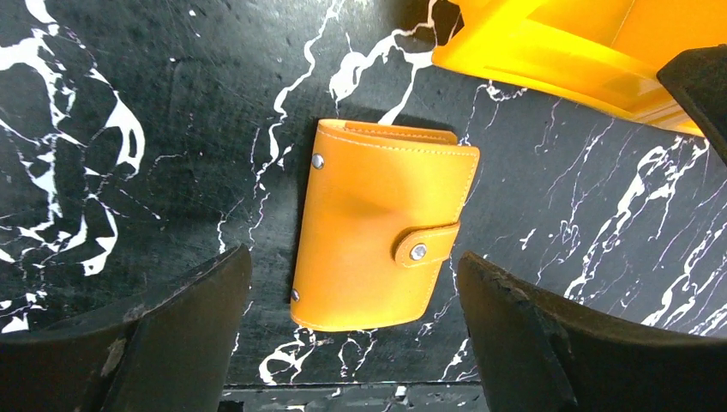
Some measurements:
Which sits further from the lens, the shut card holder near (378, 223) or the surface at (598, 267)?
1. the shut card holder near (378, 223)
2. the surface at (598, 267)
2. the surface at (598, 267)
